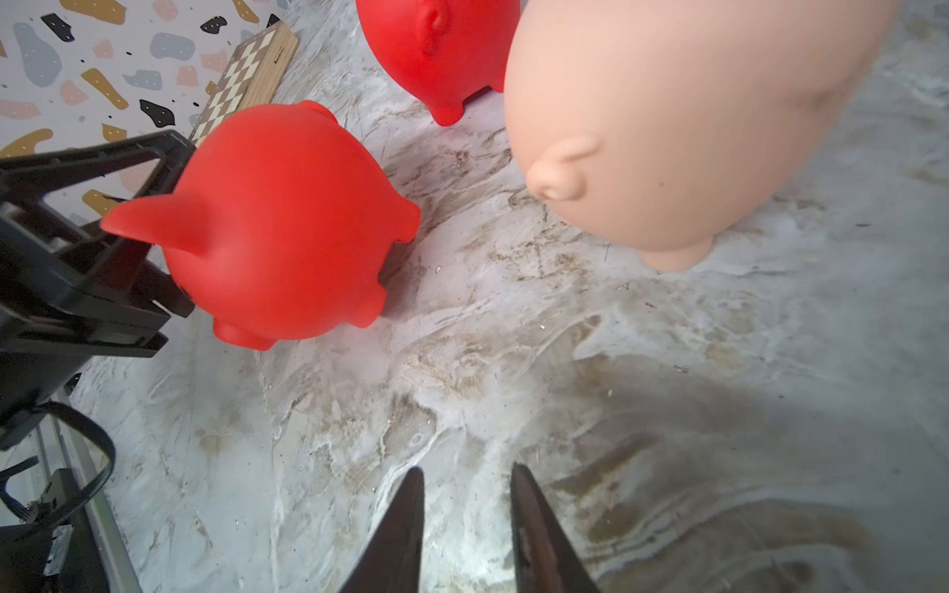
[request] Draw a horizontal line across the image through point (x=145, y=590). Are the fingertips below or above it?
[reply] above
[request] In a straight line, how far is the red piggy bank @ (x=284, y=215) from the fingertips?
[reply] 11.8 centimeters
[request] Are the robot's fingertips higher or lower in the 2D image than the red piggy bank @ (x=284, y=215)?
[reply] lower
